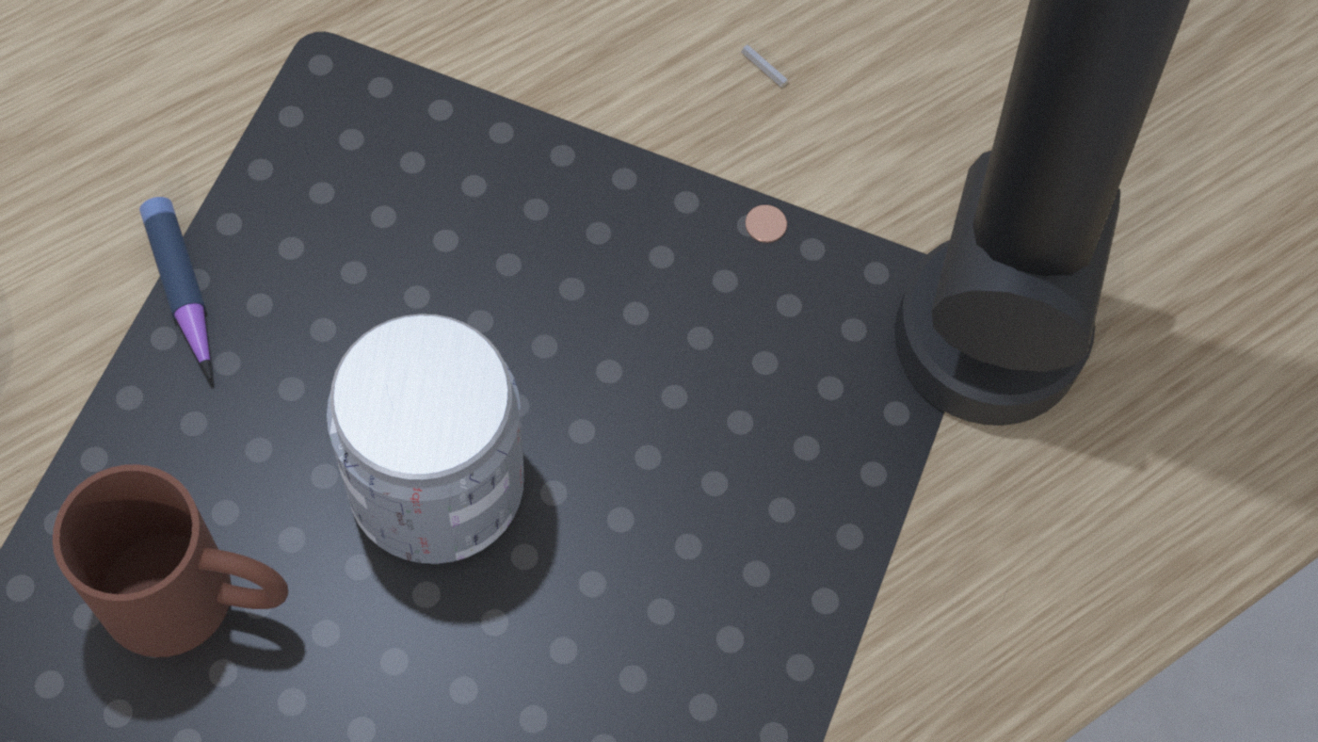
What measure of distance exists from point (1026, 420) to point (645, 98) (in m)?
0.280

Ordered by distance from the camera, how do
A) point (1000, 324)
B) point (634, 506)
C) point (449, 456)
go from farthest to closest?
point (634, 506) > point (1000, 324) > point (449, 456)

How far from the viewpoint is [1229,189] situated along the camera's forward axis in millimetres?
1054

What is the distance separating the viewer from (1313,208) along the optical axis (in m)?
1.052

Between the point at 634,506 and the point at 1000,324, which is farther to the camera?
the point at 634,506

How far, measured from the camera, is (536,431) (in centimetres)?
97.4

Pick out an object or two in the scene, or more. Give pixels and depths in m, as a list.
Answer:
- coin (765, 223): 1.029 m

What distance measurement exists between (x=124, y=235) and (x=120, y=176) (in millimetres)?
37

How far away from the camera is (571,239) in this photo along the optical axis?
102.2 cm

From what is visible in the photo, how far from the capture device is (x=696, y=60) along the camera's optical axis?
3.521 ft

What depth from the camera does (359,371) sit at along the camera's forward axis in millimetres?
858

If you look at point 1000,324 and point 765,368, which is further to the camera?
point 765,368

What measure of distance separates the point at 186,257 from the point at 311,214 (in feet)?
0.235

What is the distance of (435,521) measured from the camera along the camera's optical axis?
88.0 cm

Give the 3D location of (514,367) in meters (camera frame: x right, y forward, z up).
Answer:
(-0.076, 0.989, 0.002)

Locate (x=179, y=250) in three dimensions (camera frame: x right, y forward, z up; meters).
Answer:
(-0.253, 0.990, 0.063)

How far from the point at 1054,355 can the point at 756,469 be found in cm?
16.5

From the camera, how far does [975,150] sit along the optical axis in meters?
1.057
